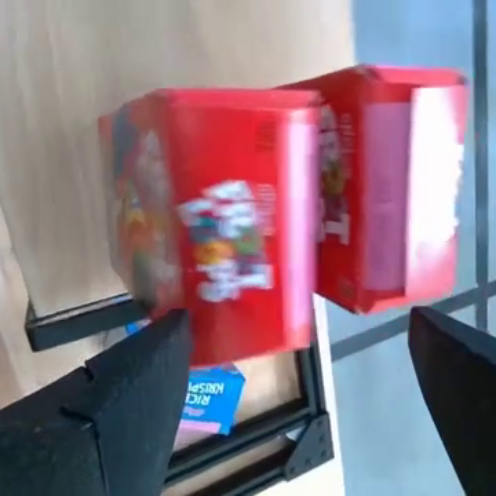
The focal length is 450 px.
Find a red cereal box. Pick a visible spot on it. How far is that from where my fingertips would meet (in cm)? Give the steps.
Where the fingertips would meet: pixel (306, 323), depth ≈ 10.9 cm
Red cereal box: pixel (210, 149), depth ≈ 10.3 cm
Ahead = object depth − fingertip depth = 10.3 − 10.9 = -0.6 cm
Right of the fingertips ≈ -2.3 cm
Down from the fingertips ≈ -4.1 cm
Straight-line distance = √(ahead² + right² + down²) = √((-0.6)² + (-2.3)² + (-4.1)²) = 4.7 cm
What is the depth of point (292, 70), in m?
0.241
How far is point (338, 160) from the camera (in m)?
0.139
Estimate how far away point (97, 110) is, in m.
0.204
